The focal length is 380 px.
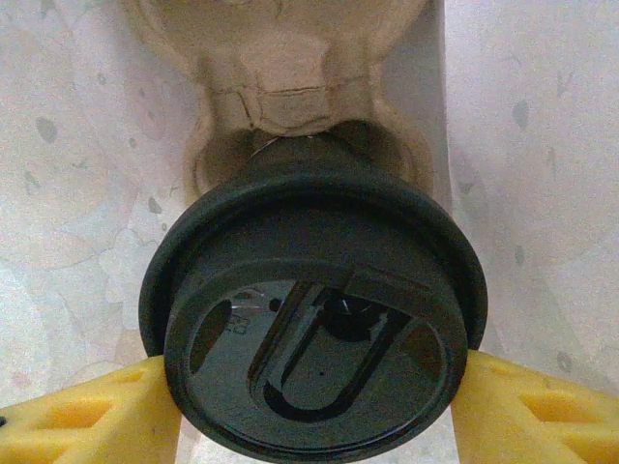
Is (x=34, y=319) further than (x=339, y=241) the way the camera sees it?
Yes

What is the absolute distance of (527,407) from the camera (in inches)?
2.58

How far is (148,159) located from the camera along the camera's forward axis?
15.3 centimetres

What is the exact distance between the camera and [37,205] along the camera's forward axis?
106 millimetres

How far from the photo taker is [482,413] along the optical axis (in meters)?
0.075

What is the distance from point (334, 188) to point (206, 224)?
0.028 meters

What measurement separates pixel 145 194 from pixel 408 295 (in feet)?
0.389

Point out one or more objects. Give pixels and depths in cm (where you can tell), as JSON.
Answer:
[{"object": "coffee cup", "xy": [314, 291], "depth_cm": 7.1}, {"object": "cardboard carrier", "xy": [281, 58]}]

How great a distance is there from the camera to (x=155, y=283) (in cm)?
8.4

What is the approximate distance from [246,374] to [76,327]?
6.5 cm

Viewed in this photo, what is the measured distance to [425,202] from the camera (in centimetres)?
7.9

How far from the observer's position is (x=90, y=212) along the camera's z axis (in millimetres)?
123

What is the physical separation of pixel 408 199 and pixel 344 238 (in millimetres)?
17

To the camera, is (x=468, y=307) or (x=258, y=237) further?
(x=468, y=307)

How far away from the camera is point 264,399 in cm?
8.3

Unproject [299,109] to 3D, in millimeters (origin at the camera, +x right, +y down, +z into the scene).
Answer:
(-4, -45, 137)

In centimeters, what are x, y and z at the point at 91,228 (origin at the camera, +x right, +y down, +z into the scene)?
(-7.2, -0.1, 12.2)
